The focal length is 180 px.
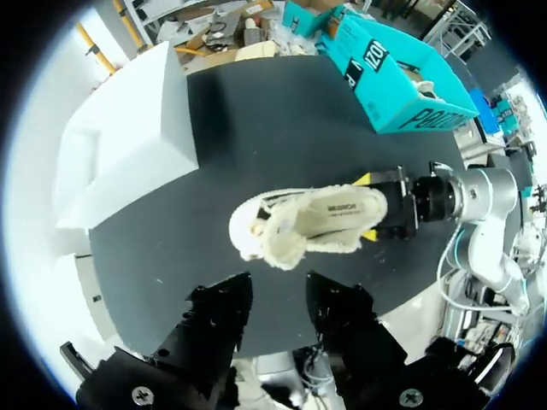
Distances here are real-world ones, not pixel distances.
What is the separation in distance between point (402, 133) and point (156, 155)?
0.512m

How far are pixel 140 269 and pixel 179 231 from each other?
13.6 centimetres

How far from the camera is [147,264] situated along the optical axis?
285mm

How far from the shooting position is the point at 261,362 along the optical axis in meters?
0.766

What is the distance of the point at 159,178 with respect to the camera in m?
0.266

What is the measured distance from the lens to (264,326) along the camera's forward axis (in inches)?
11.43

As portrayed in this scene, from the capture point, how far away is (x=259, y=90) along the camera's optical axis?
0.333 meters

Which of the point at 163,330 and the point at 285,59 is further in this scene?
the point at 285,59

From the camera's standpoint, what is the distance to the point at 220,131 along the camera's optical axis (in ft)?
1.046

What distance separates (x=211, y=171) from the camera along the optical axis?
1.020 ft

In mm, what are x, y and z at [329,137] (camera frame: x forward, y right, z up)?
(330, 101, 145)

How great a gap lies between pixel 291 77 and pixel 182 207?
1.224ft

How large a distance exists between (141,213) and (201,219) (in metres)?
0.145

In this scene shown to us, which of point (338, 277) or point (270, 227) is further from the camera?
point (338, 277)

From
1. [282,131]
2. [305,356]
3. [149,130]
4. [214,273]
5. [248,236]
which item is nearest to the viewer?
[149,130]

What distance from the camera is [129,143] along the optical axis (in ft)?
0.541

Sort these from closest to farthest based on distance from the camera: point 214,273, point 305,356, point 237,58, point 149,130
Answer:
point 149,130 < point 214,273 < point 305,356 < point 237,58

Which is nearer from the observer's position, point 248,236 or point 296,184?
point 248,236

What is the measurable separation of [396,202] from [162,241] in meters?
0.479

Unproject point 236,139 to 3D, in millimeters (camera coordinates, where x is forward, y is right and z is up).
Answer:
(319, -80, 134)

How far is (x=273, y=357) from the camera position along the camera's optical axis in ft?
2.607

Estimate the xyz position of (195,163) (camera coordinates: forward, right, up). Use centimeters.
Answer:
(29.4, -15.0, 8.4)

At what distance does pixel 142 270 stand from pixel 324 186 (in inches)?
15.98
